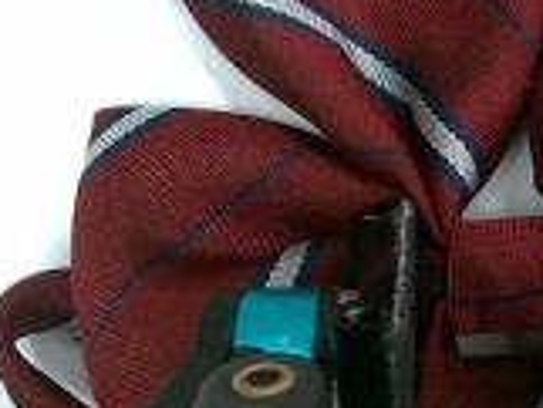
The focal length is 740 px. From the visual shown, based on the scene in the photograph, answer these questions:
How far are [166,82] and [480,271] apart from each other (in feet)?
0.195

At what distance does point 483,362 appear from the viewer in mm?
93

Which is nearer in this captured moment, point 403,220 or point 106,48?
point 403,220

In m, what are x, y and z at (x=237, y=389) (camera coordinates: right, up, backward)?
(-0.003, -0.017, -0.067)

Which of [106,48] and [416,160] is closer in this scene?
[416,160]

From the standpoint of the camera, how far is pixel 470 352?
0.095m

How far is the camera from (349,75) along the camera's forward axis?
0.305 ft

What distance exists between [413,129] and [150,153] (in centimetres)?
3.4

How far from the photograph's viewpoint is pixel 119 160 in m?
0.101

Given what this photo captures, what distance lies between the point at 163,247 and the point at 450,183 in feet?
0.124

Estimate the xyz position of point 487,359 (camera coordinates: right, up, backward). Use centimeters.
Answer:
(2.9, -2.1, -9.3)

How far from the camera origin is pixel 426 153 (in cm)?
9.2

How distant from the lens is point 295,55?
94mm

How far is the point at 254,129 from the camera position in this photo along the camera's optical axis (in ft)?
0.325

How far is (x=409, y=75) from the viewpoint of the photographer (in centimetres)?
9.3
